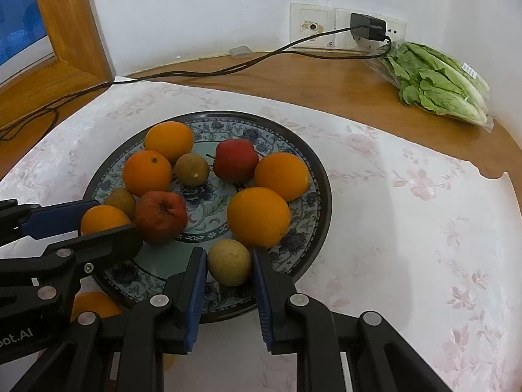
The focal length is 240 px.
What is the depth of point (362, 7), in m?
0.307
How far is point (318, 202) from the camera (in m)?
0.145
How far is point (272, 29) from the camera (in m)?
0.355
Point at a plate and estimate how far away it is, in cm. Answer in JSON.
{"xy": [131, 282], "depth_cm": 12.7}
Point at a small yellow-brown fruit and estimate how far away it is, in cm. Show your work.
Pixel: (229, 257)
Endpoints: (229, 239), (229, 286)
Size in pixels = 286 − 239 = 47 px
Physical size ≈ 2.4 cm
Distance = focal length × physical size / size in pixels = 240 × 2.4 / 47 = 12.3 cm
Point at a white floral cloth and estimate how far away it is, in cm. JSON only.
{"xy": [426, 241], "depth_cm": 13.1}
